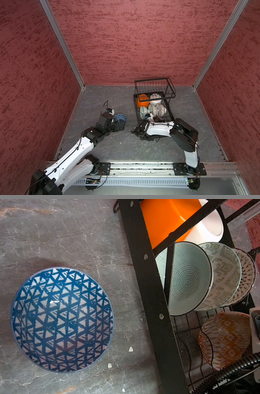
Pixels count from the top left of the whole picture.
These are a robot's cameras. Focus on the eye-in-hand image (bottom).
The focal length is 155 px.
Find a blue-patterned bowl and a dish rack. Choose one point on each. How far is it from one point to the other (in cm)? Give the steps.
Blue-patterned bowl: pixel (62, 319), depth ≈ 22.3 cm
Dish rack: pixel (149, 287), depth ≈ 25.4 cm
Offset in the image plane ≈ 14.2 cm
Depth offset = 25.4 - 22.3 = 3.1 cm
Straight-line distance = √(offset in the image plane² + depth offset²) = √(14.2² + 3.1²) = 14.5 cm
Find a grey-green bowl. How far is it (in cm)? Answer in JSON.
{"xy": [187, 278], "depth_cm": 25.8}
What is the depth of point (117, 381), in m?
0.25
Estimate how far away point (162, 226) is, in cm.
25.9
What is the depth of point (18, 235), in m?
0.23
